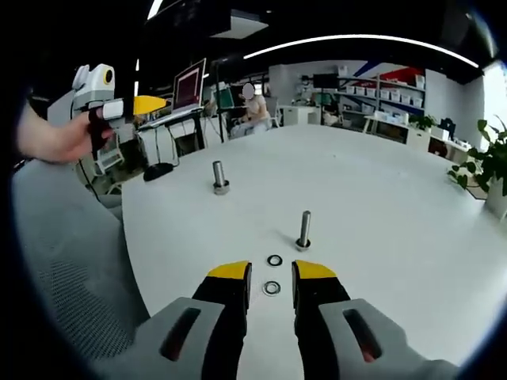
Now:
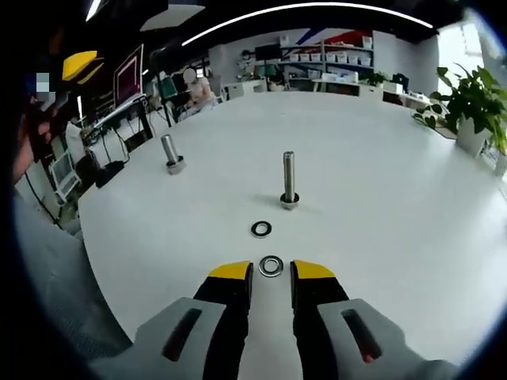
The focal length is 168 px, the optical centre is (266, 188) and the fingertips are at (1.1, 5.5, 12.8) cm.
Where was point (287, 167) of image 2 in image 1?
[304, 221]
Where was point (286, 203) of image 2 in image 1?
[299, 246]
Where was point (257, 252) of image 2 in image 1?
[267, 278]
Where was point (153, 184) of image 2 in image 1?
[197, 198]
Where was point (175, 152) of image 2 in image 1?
[223, 176]
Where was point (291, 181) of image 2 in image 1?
[305, 232]
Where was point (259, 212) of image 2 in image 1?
[276, 246]
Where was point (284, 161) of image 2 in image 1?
[303, 217]
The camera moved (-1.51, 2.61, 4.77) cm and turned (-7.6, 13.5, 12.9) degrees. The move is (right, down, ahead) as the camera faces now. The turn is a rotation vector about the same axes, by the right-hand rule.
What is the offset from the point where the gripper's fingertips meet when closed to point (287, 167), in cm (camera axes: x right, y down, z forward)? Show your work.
Same point in image 1: (304, 221)
Lens distortion: too large to triangulate
Depth ≈ 14.7 cm
Right of the camera = (x - centre x) * depth / focal length = (287 - 266) * 14.7 / 168 = 1.8 cm
Down from the camera = (y - centre y) * depth / focal length = (167 - 188) * 14.7 / 168 = -1.8 cm
Offset = (right, down, depth) - fingertips = (1.8, -1.8, 14.7) - (1.1, 5.5, 12.8) = (0.7, -7.3, 1.9) cm
Would closing now pinch that exact spot? no
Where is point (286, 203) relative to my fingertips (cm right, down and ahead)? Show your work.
Same point in image 1: (299, 246)
Lens distortion: too large to triangulate
Depth ≈ 17.1 cm
Right of the camera = (x - centre x) * depth / focal length = (286 - 266) * 17.1 / 168 = 2.0 cm
Down from the camera = (y - centre y) * depth / focal length = (203 - 188) * 17.1 / 168 = 1.5 cm
Offset = (right, down, depth) - fingertips = (2.0, 1.5, 17.1) - (1.1, 5.5, 12.8) = (0.9, -4.0, 4.3) cm
Would closing now pinch that exact spot? no
